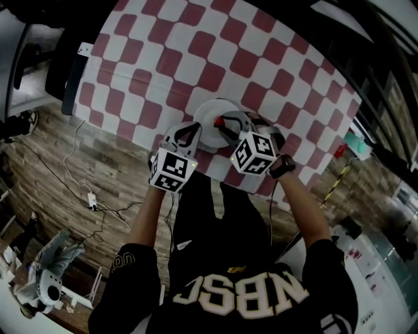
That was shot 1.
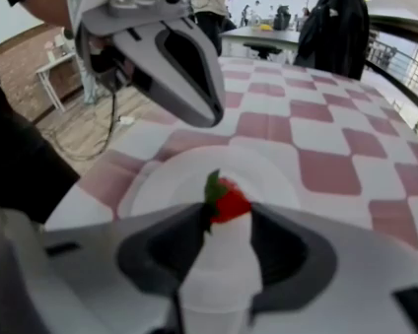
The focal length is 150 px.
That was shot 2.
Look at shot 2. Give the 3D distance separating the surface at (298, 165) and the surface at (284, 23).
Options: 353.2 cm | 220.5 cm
220.5 cm
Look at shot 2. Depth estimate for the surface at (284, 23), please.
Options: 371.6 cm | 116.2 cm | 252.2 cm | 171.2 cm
116.2 cm
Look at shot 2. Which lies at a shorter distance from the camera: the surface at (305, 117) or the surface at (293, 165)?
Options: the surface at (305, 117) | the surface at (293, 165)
the surface at (293, 165)
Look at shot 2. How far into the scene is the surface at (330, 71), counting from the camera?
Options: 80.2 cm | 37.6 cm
37.6 cm
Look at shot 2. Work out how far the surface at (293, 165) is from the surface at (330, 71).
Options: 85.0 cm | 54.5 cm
54.5 cm
